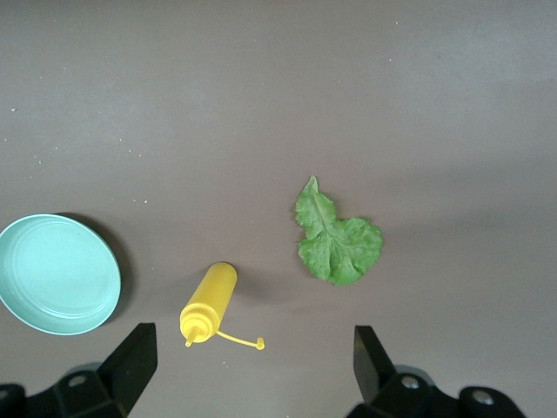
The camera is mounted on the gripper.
Tell me whether the jaws would still fall short of the yellow squeeze bottle once pushed 0.17 metres along their axis. Yes or no? Yes.
Which side of the fingers is the yellow squeeze bottle on, and how far over, in meters? Left 0.077 metres.
Work out how far left or right the green lettuce leaf is from the claw. In meters, please. Right 0.102 metres.
Along the tool's pointing axis, how far past the tip is the green lettuce leaf, in meters? 0.335 metres.
